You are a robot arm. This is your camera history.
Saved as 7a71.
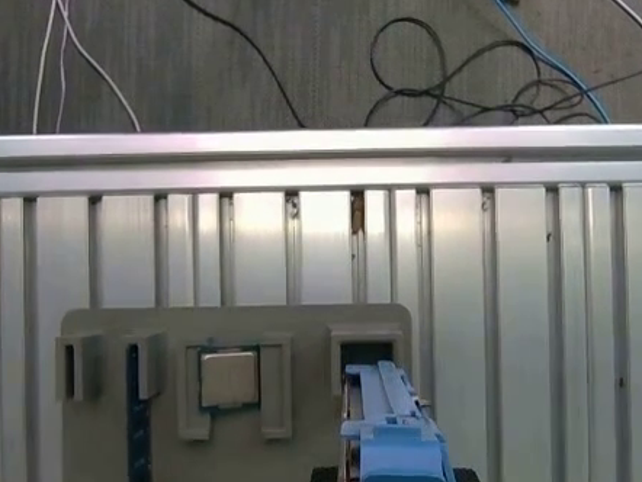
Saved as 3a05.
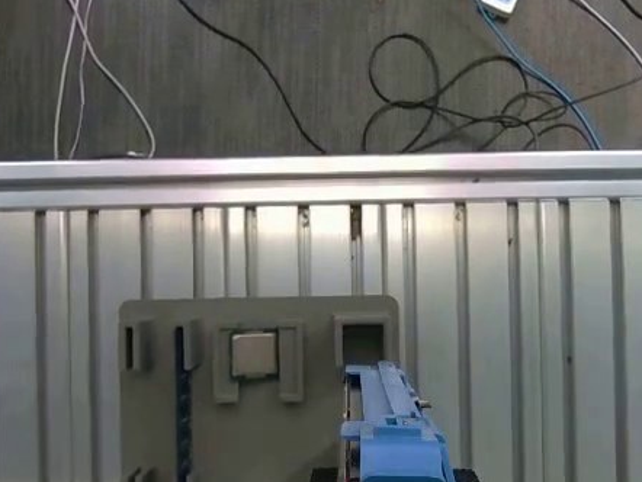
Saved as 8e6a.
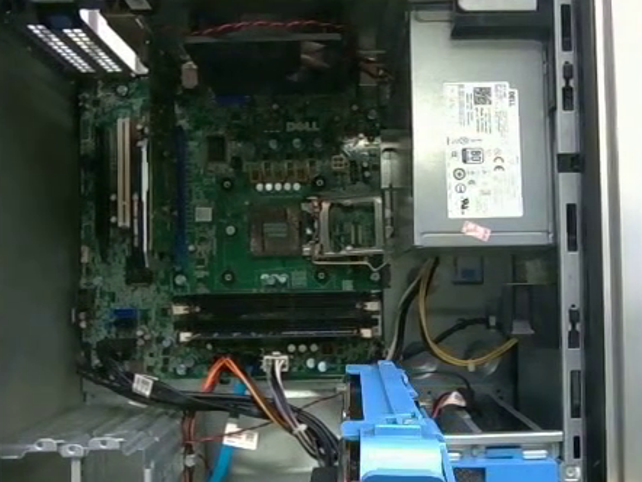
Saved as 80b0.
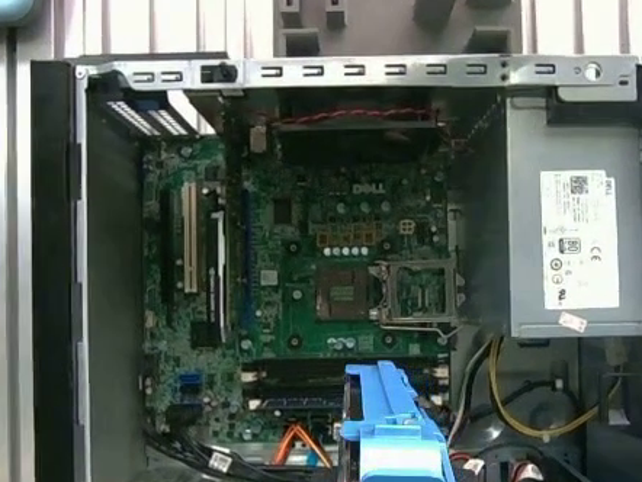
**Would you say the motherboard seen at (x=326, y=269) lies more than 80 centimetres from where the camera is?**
Nope

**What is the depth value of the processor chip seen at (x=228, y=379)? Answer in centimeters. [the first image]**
33.0

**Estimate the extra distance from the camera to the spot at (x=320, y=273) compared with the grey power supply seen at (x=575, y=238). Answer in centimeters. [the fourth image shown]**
14.4

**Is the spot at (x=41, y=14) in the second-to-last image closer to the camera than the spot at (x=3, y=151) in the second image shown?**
Yep

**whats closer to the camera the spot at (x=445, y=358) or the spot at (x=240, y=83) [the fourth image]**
spot at (x=240, y=83)

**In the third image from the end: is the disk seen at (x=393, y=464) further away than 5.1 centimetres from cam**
Yep

